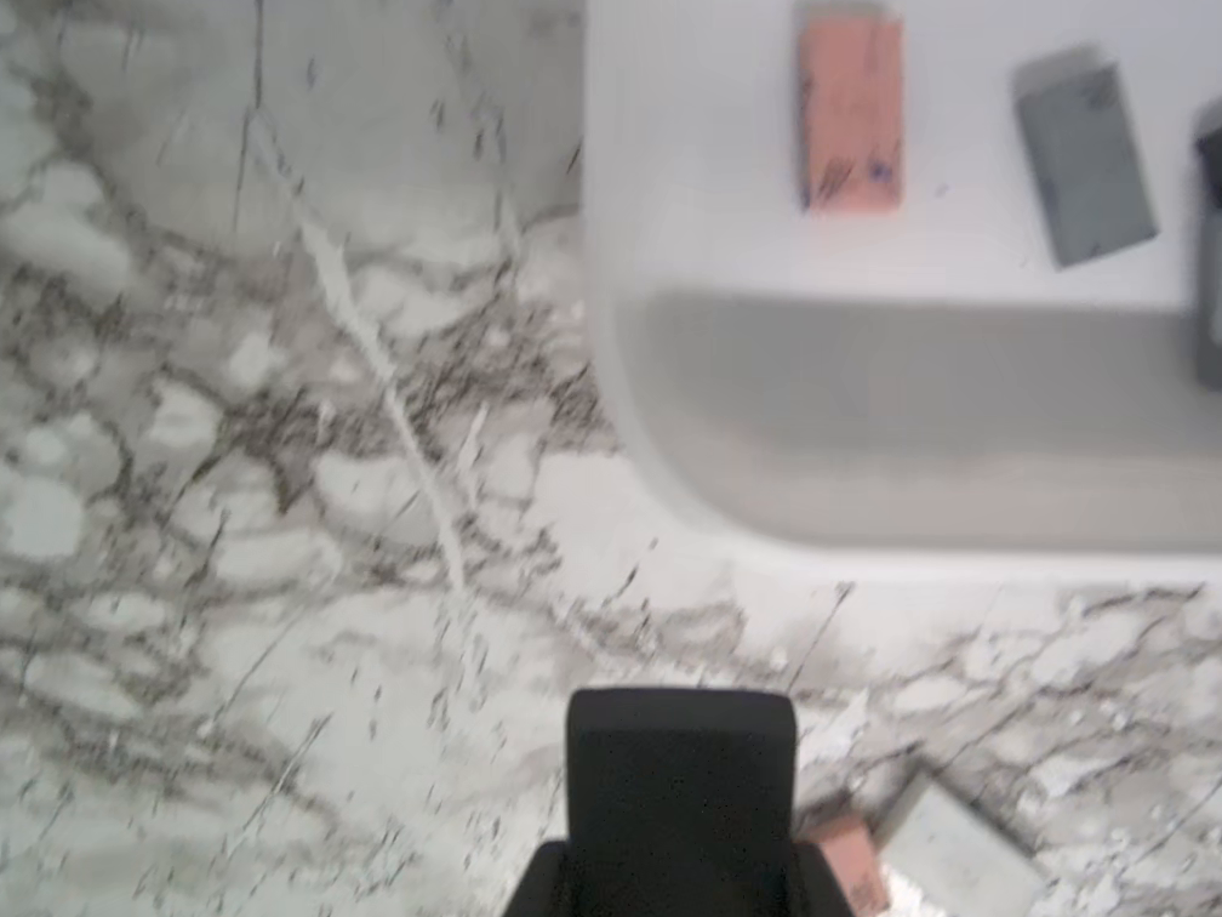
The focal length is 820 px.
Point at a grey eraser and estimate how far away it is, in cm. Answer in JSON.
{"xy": [1075, 115], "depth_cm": 20.5}
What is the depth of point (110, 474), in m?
0.205
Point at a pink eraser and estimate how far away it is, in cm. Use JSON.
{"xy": [849, 45], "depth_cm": 20.0}
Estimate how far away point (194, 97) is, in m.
0.200
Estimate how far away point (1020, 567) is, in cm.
15.7
